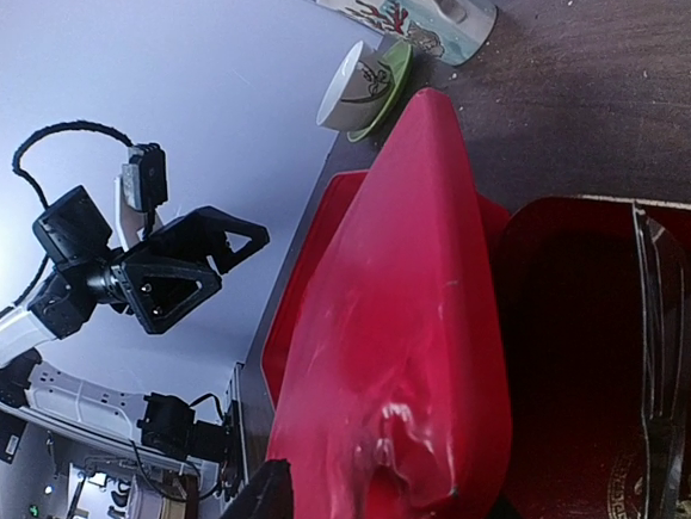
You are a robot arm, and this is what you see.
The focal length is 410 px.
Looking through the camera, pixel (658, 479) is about 8.7cm away.
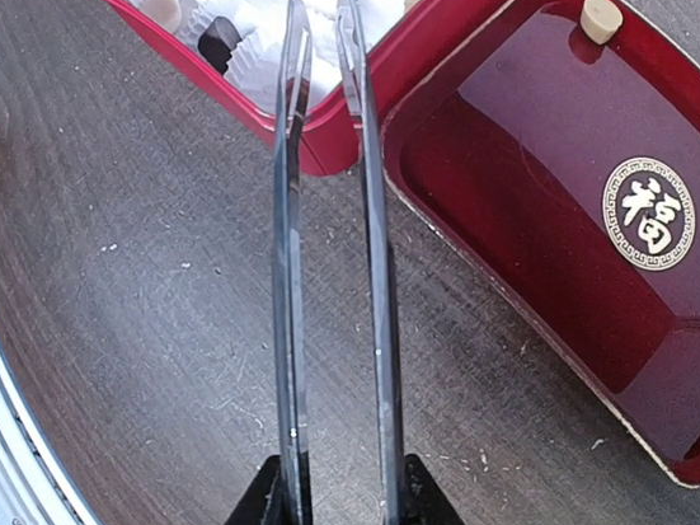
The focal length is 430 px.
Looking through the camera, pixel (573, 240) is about 17.9cm away.
